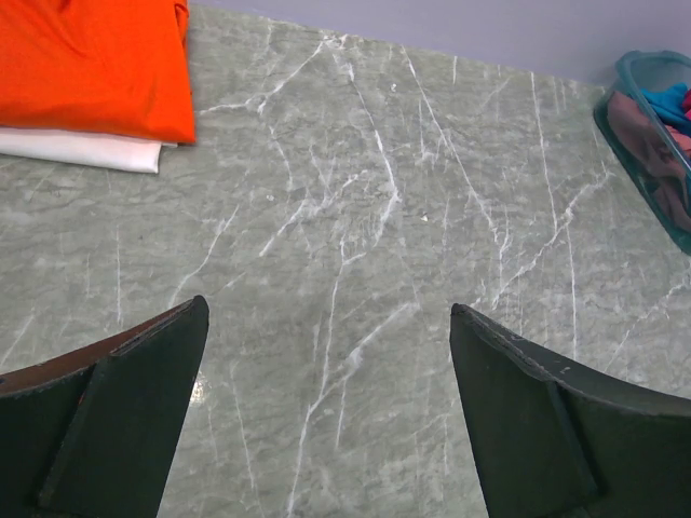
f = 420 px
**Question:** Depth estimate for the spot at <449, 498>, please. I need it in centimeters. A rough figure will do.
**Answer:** Approximately 37 centimeters.

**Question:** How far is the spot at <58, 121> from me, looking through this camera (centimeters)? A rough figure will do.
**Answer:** Approximately 36 centimeters.

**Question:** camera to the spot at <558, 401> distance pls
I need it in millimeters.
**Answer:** Approximately 74 millimeters.

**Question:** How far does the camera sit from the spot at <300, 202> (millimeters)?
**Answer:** Approximately 442 millimeters.

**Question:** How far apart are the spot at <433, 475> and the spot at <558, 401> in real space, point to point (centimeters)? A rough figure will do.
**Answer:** Approximately 34 centimeters.

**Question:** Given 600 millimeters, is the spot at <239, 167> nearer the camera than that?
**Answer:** Yep.

